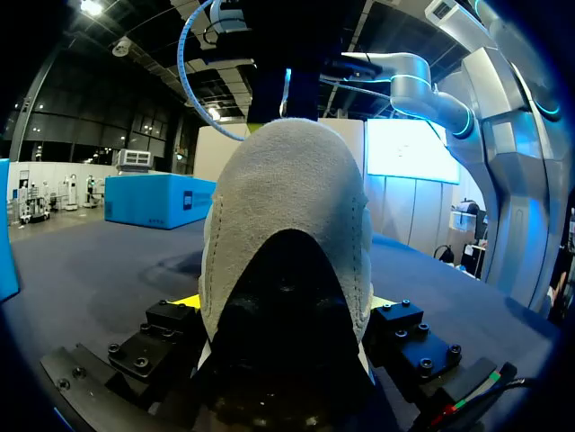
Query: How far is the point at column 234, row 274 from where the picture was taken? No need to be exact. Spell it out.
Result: six centimetres
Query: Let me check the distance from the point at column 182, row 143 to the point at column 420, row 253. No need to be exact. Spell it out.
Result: seven hundred eleven centimetres
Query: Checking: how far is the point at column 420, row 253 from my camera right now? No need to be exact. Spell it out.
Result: thirty-seven centimetres
